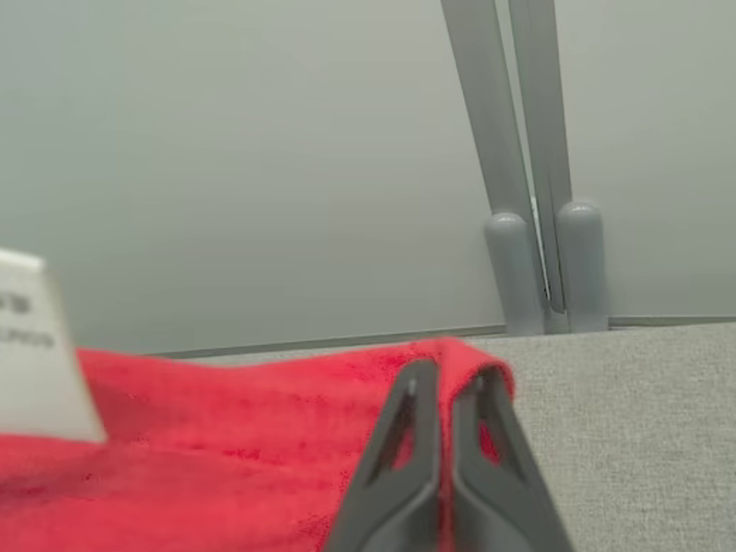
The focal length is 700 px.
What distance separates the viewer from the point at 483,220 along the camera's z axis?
65.2 centimetres

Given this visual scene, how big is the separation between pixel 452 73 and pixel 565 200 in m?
0.160

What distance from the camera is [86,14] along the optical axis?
0.561 metres

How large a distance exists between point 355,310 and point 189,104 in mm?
279

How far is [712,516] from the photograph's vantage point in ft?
0.909

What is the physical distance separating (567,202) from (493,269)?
106mm

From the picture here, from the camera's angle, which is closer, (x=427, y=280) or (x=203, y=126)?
(x=203, y=126)

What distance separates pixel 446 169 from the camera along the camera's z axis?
0.616 meters

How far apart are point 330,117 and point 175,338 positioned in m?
0.387

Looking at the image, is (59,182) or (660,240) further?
(59,182)

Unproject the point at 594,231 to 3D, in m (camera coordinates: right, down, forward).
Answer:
(0.210, -0.041, 0.636)

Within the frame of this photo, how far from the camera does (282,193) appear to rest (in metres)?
0.663

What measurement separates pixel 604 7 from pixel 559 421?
1.026 feet

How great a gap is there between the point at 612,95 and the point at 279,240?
34.1 cm

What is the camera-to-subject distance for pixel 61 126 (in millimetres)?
642

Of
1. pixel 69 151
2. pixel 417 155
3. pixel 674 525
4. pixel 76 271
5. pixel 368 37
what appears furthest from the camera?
pixel 76 271

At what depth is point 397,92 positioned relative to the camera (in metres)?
0.567

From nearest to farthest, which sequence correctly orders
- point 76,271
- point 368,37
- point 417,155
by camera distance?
point 368,37 < point 417,155 < point 76,271

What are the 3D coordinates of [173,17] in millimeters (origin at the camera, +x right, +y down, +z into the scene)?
(-146, -195, 551)

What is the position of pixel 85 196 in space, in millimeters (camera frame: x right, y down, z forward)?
(-273, -76, 700)

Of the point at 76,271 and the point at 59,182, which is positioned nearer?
the point at 59,182

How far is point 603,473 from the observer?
30.7 cm

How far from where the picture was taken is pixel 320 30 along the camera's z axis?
1.771 ft
